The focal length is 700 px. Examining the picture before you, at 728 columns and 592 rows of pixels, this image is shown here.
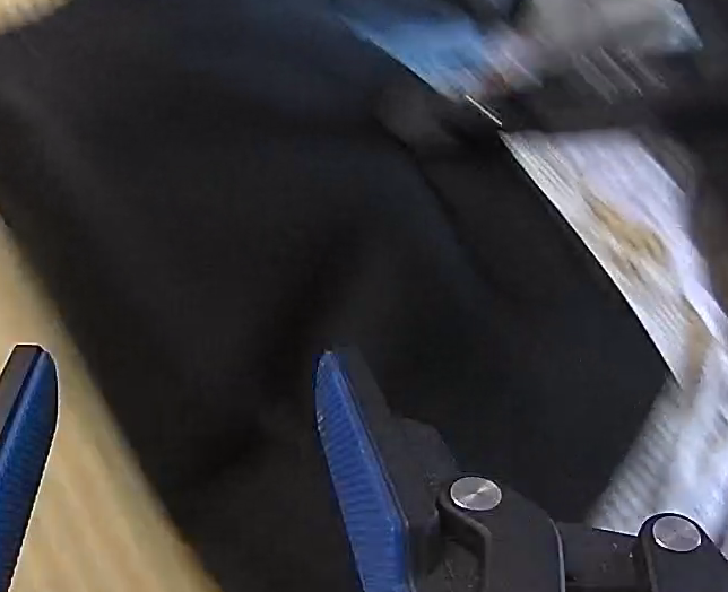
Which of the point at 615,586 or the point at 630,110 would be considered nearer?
the point at 615,586

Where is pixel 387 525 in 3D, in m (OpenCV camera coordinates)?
(0.004, 0.028, 0.080)

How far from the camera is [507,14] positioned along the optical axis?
383 millimetres

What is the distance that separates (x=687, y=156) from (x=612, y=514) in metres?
0.158

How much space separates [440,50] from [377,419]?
0.338 metres

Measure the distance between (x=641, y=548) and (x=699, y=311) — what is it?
0.374 metres

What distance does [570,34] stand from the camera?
0.632 metres

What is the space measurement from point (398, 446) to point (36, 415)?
0.052 meters

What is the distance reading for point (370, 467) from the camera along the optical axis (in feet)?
0.296

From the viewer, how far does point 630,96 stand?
17.7 centimetres

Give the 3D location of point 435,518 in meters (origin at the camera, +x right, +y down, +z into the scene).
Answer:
(0.010, 0.027, 0.082)

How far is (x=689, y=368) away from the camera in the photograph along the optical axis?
36.3 cm

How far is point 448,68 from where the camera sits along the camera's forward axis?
41.2 cm

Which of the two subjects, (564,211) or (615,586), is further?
(564,211)

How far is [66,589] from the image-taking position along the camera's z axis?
14.9 cm

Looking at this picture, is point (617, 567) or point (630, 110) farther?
point (630, 110)

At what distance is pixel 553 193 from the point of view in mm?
405
